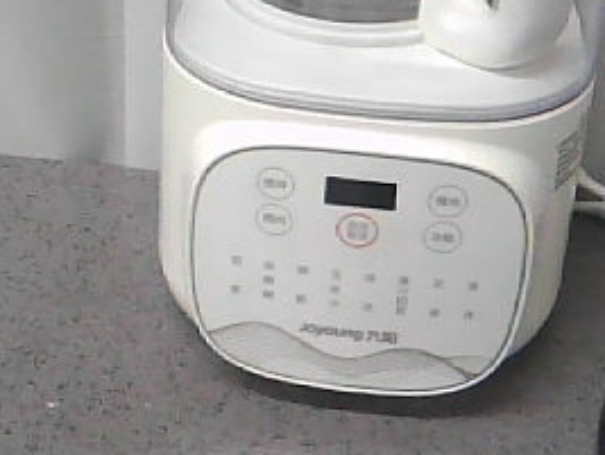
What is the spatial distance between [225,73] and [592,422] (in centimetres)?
24.6

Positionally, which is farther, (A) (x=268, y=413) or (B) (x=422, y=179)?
(A) (x=268, y=413)

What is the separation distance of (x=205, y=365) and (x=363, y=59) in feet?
0.609

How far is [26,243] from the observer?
64.0 centimetres

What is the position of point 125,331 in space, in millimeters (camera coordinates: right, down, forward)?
(-91, 53, 585)

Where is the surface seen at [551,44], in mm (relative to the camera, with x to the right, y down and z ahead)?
(104, -77, 465)

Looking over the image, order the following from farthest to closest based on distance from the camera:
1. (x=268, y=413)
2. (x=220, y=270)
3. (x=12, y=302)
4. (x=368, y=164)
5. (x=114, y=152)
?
(x=114, y=152), (x=12, y=302), (x=268, y=413), (x=220, y=270), (x=368, y=164)

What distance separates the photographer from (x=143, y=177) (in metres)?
0.696

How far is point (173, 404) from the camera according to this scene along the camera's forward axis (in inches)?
21.53

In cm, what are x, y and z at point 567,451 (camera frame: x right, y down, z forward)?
(12.3, 10.3, 53.4)

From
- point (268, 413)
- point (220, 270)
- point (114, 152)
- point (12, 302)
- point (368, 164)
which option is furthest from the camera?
point (114, 152)

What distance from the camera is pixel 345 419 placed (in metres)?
0.543

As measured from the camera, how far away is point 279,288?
50.2 cm

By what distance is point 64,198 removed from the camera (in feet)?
2.215

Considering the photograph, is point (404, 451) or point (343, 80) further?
point (404, 451)

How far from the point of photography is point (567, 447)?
535 mm

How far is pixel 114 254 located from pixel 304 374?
0.160 metres

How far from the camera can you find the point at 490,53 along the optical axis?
0.466 meters

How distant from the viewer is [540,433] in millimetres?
542

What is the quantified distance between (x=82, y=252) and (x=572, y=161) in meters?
0.284

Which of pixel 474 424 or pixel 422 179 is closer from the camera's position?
pixel 422 179

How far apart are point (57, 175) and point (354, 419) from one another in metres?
0.263

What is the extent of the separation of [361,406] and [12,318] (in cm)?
18.8
